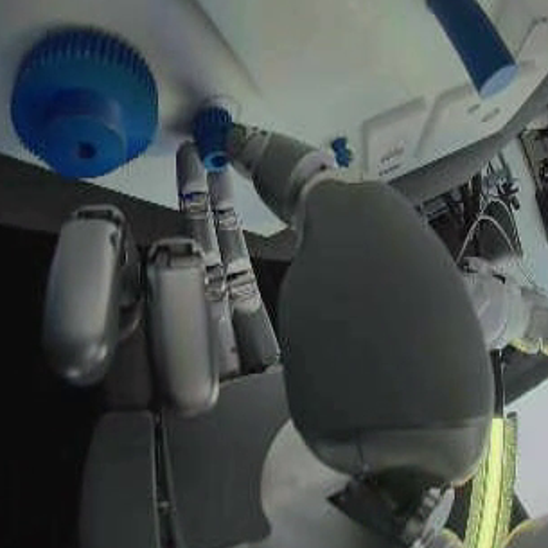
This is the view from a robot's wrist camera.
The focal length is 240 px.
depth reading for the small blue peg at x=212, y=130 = 102 mm
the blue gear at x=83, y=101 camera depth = 58 mm
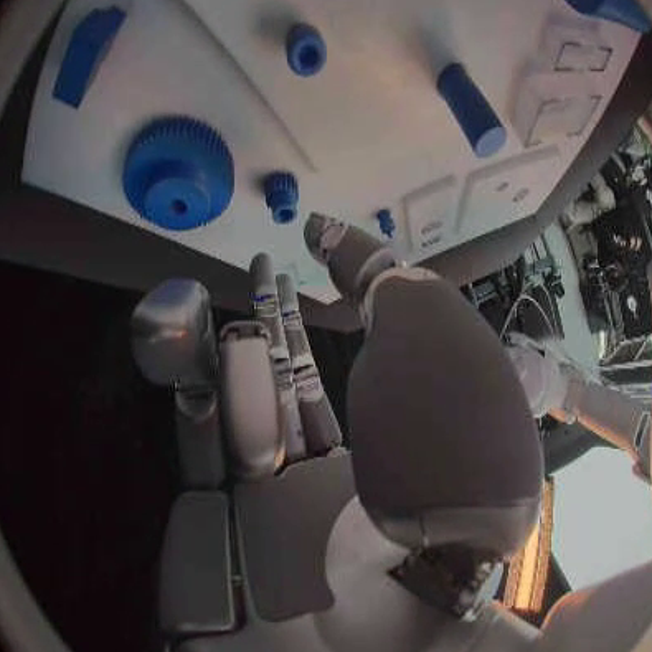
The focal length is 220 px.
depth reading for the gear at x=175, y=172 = 83 mm
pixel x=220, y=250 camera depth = 172 mm
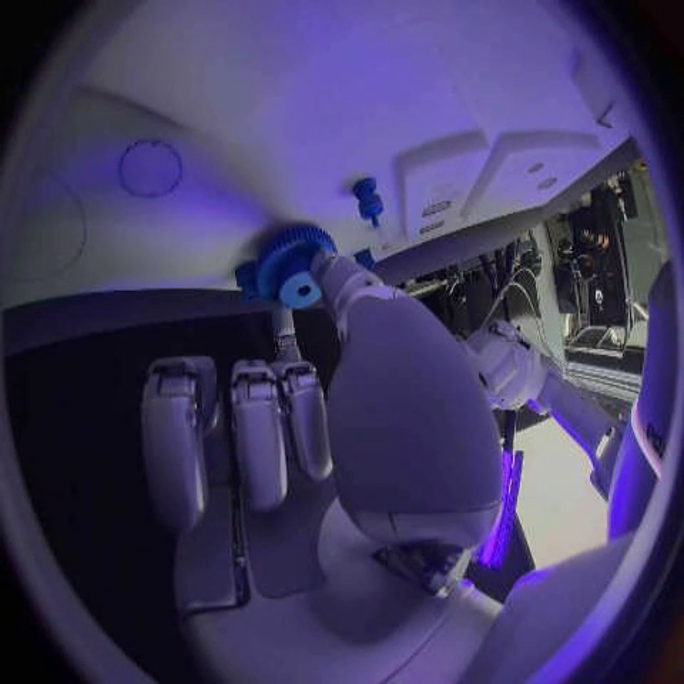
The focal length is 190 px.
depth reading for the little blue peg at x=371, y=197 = 95 mm
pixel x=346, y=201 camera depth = 108 mm
